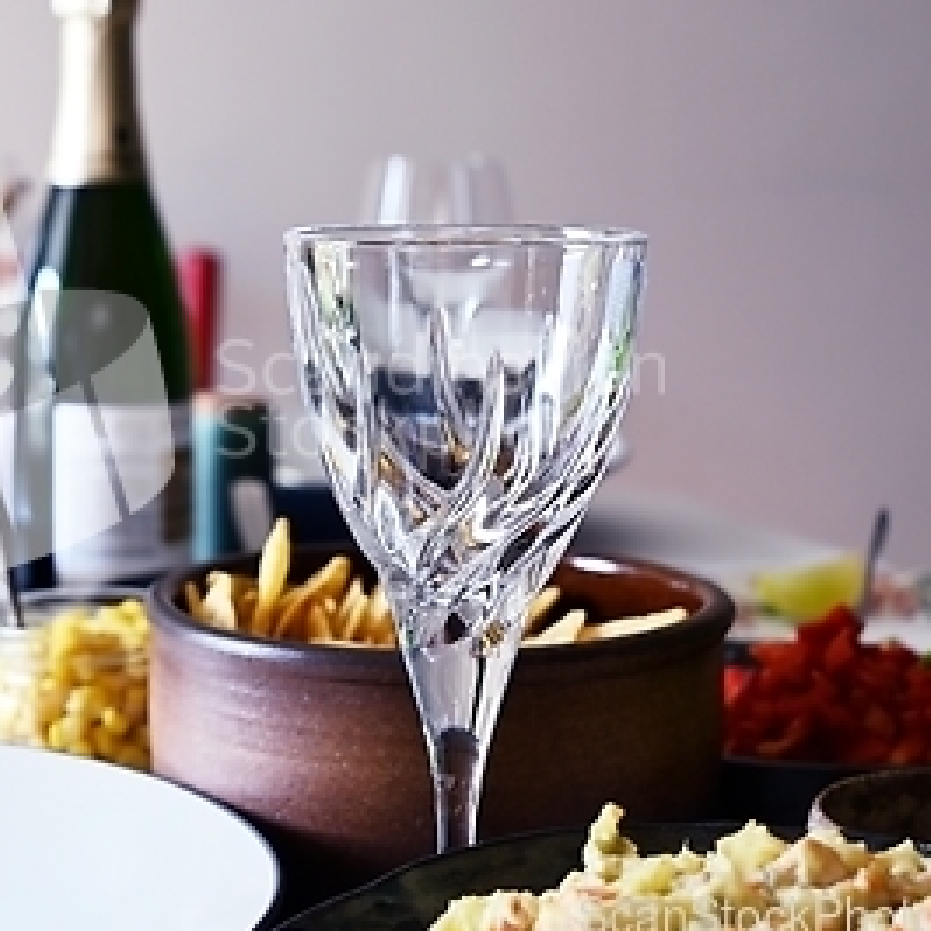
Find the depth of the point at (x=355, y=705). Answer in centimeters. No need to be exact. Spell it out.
Ninety-two centimetres.
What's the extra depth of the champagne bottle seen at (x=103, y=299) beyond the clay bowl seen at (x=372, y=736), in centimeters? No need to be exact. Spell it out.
Seventy-three centimetres.
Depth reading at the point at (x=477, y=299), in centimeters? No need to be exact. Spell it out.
Eighty-six centimetres.
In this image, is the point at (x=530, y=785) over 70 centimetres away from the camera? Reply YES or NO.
YES.
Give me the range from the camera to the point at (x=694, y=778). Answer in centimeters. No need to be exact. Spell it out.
Ninety-four centimetres.
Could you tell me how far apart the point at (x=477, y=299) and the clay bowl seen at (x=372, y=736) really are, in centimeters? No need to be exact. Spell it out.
Fourteen centimetres.
